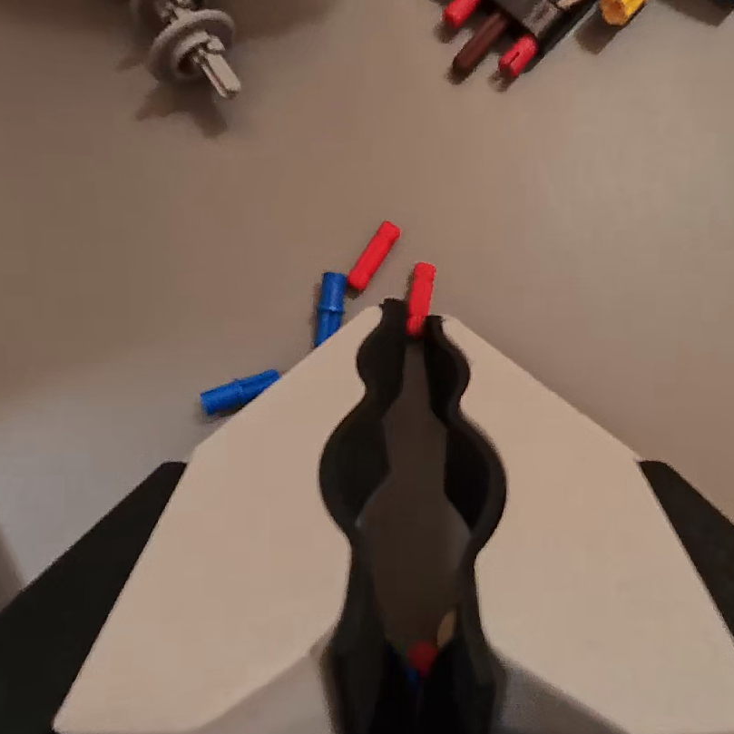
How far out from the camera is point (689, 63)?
164 millimetres

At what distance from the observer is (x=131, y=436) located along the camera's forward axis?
15.0cm

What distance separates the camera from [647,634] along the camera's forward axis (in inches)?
2.74

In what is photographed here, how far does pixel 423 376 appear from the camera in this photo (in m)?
0.152

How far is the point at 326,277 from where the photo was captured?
150 mm

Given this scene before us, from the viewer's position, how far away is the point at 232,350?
15.3 cm

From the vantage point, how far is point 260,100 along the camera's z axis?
160 mm
